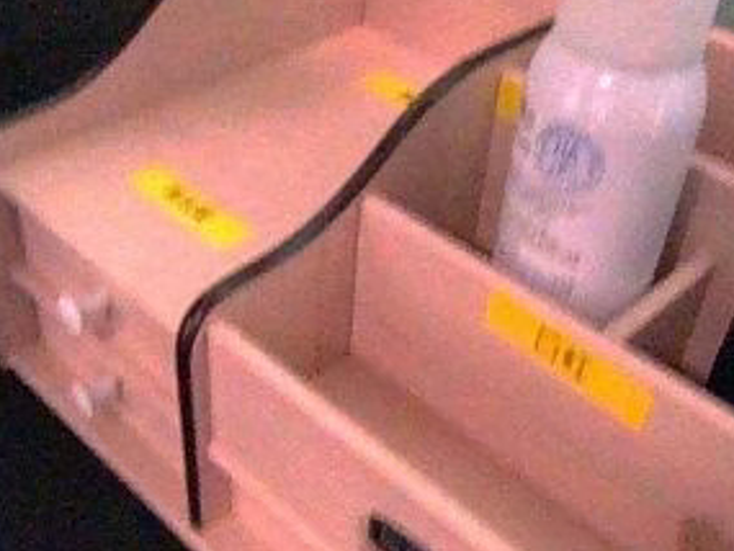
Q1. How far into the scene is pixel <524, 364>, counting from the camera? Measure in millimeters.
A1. 266 mm

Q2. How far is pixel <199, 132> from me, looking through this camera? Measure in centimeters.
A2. 34.8 cm

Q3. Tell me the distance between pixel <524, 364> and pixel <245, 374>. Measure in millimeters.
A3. 72 mm

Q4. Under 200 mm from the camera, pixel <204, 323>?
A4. No

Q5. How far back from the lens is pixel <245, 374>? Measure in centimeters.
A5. 25.9 cm

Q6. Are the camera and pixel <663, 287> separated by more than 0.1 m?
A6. Yes

